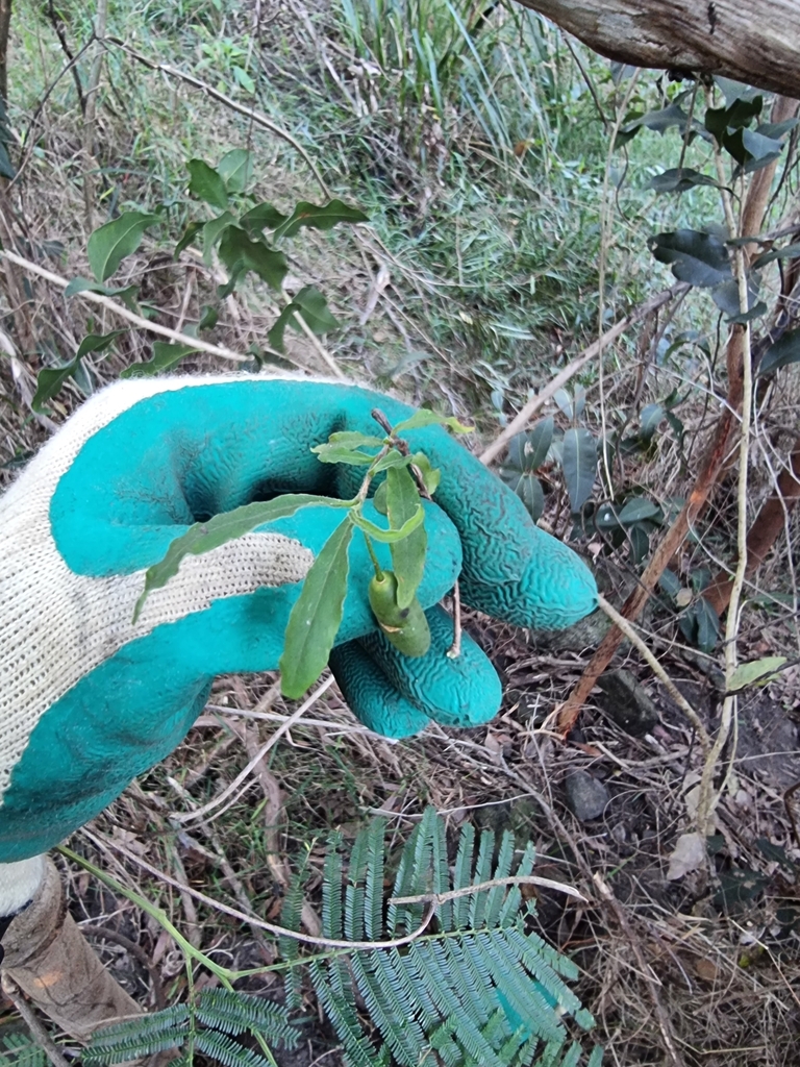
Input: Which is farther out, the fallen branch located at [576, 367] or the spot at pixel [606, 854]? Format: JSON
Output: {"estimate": "spot at pixel [606, 854]"}
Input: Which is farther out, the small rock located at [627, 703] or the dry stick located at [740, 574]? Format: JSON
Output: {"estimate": "small rock"}
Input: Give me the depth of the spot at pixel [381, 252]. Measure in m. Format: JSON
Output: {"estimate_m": 1.519}
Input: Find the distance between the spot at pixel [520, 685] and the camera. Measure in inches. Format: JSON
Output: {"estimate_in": 45.7}
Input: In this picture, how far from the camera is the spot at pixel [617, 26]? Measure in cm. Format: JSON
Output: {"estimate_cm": 54.9}
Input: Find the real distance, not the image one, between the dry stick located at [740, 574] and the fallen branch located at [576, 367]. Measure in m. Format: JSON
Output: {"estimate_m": 0.211}
